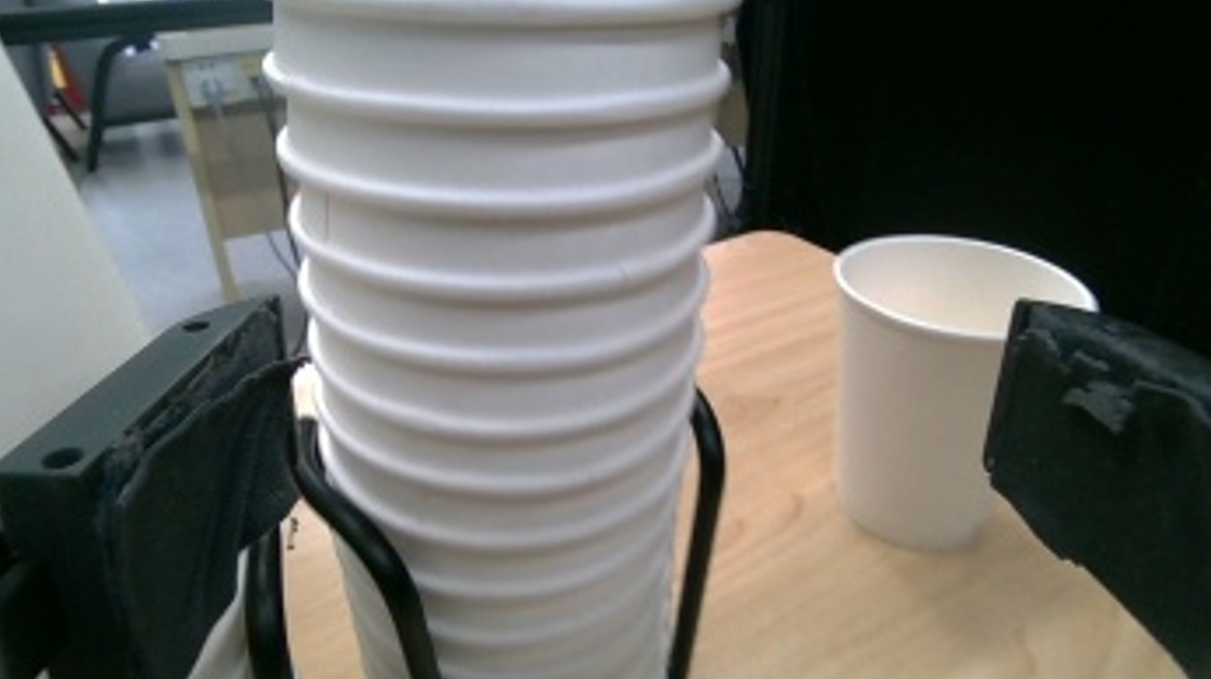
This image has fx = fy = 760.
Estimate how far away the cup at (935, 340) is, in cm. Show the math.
True span ~ 13.0 cm
Opposite edges: (848, 517), (985, 241)
Apparent span = sqrt((985 - 848)**2 + (517 - 241)**2) = 308 px
Distance from the camera = focal length * true span / apparent span = 760 * 13.0 / 308 = 32.1 cm
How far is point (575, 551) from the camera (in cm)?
15.7
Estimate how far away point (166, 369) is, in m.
0.08
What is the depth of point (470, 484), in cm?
14.2
